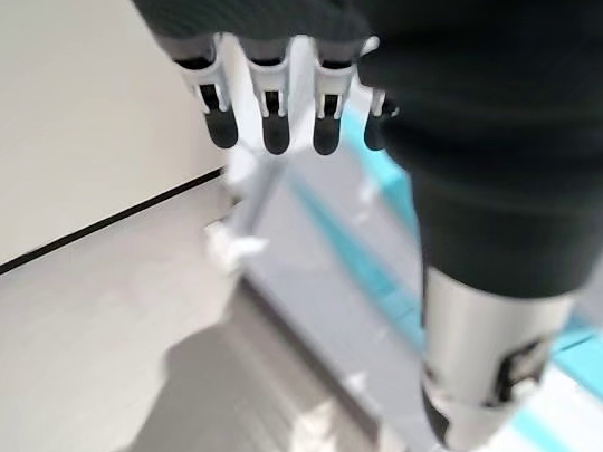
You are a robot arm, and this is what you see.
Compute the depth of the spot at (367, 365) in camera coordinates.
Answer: about 495 millimeters
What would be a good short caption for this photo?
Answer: Black robot hand above a blurred grey-and-blue scene
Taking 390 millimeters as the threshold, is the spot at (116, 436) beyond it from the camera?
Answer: yes
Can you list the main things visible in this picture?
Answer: Robot hand, pale floor, wall, blurry grey and blue surface
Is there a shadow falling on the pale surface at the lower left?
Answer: Yes
